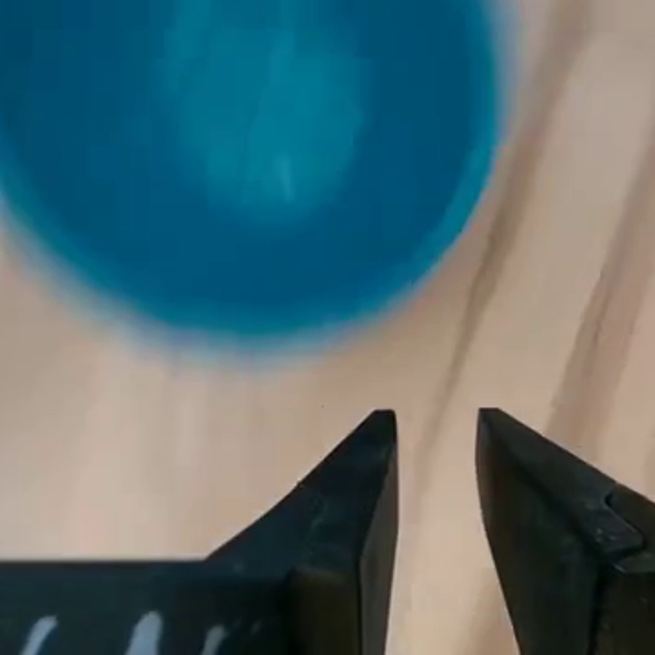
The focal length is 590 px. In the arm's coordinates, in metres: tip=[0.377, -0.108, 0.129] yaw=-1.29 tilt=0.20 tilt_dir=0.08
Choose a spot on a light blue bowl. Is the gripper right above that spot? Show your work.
Light blue bowl: pixel (233, 146)
Spot straight below the gripper: (400, 330)
Offset right in the picture ≈ -0.063 m
Offset up in the picture ≈ 0.071 m
Picture right, in the arm's axes = (cos(yaw), sin(yaw)) = (cos(-1.29), sin(-1.29)) = (0.277, -0.961)
Picture up, in the arm's axes = (-sin(yaw), cos(yaw)) = (0.961, 0.277)
Move = offset right × picture right + offset up × picture up = -0.063 × (0.277, -0.961) + 0.071 × (0.961, 0.277) = (0.051, 0.080) m
Target = tip + move = (0.377, -0.108) + (0.051, 0.080) = (0.428, -0.028) m
Length of the move = √(0.051² + 0.080²) = 0.095 m
Lined up (within 0.02 m)? 0.095 ≥ 0.02, so no
